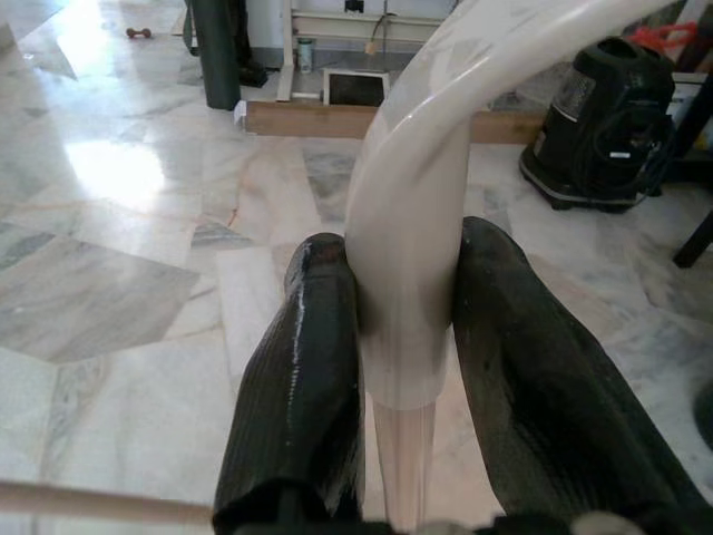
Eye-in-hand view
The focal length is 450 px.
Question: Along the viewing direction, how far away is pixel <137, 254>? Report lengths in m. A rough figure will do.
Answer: About 1.07 metres from the camera.

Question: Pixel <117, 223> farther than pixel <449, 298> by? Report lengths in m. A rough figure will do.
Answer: Depth difference is 1.05 metres.

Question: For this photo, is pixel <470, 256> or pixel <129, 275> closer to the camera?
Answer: Should be pixel <470, 256>.

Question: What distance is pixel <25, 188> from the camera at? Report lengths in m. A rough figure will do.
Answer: 1.21 metres.

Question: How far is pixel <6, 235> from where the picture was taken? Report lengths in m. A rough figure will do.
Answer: The camera is 1.08 metres from pixel <6, 235>.

